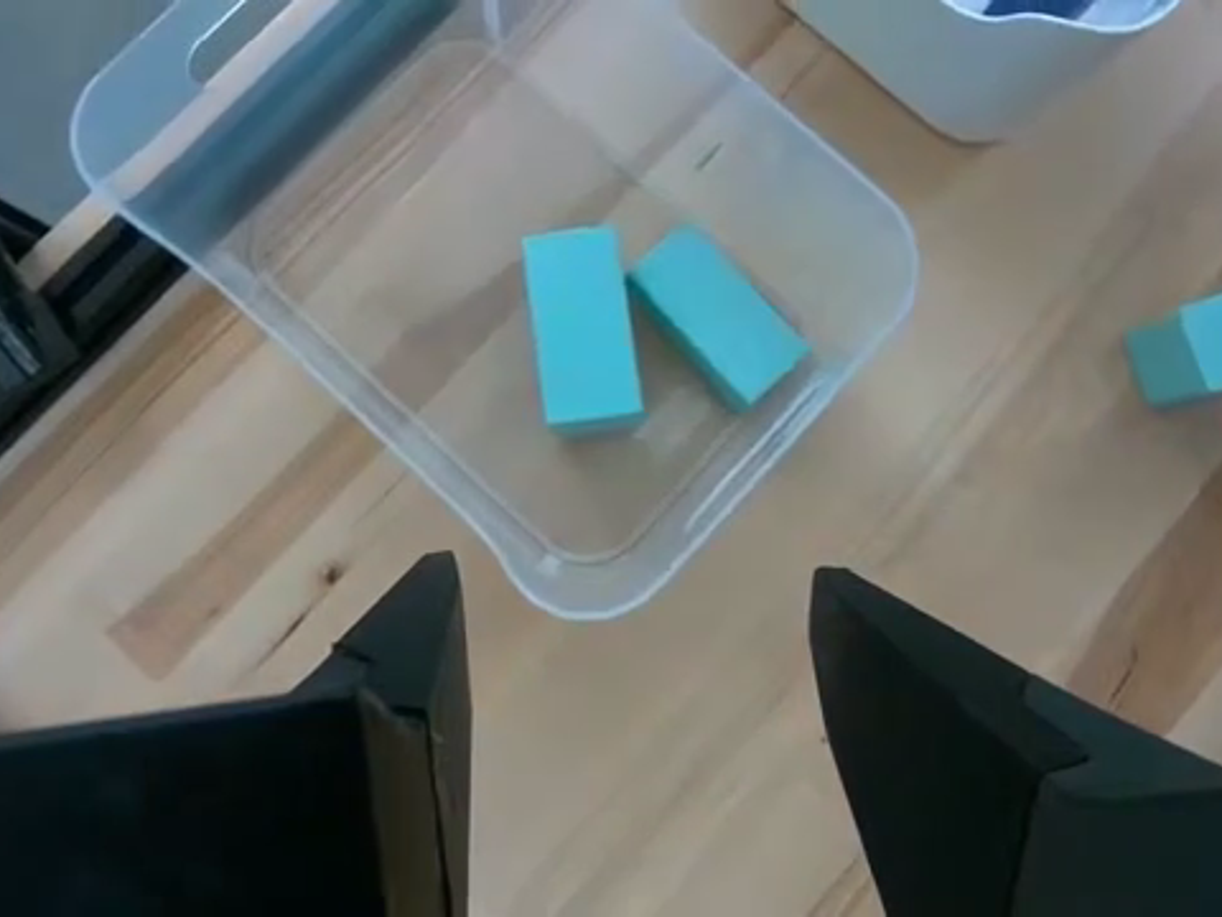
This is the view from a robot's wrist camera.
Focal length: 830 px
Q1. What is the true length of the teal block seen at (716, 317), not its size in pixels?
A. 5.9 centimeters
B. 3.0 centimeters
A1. A.

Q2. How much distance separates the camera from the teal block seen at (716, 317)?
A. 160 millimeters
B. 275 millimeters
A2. B.

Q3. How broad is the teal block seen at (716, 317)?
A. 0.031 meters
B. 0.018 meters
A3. A.

